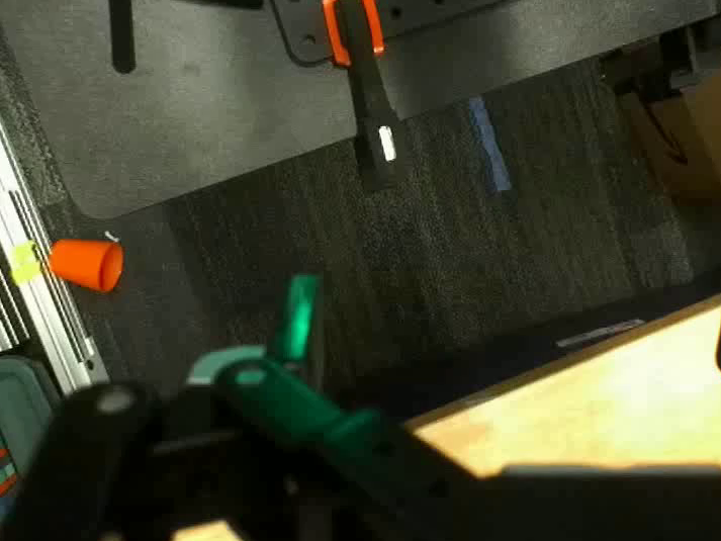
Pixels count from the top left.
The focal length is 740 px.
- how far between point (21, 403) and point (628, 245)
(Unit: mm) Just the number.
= 1003
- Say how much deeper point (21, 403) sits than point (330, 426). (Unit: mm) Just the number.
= 901
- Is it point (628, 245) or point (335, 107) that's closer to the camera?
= point (335, 107)
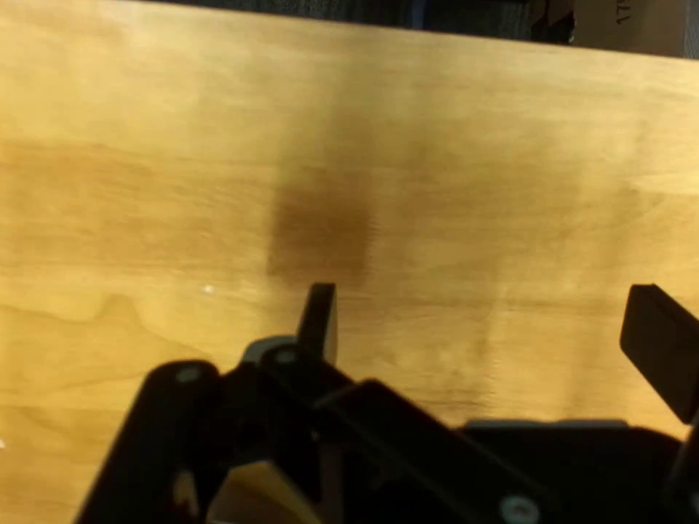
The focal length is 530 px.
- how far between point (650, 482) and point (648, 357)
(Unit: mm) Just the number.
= 71
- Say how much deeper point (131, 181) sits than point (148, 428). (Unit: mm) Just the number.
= 208
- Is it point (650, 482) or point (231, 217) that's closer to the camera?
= point (650, 482)
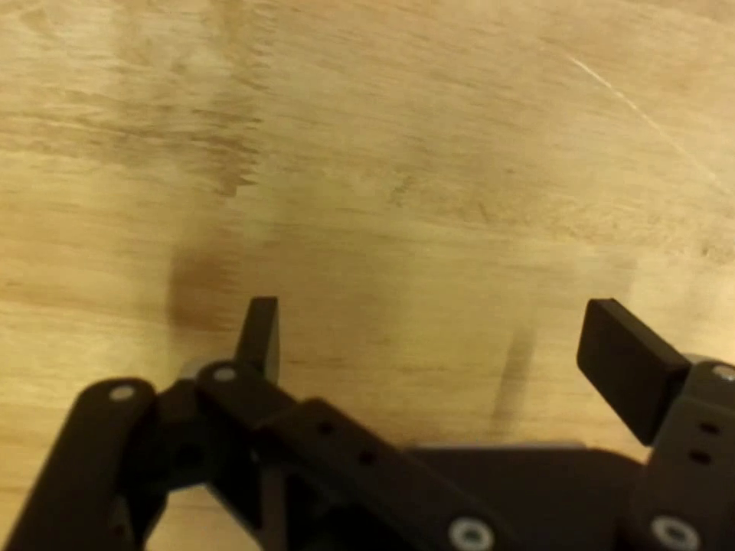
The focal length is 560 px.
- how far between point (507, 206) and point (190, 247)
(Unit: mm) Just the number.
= 104
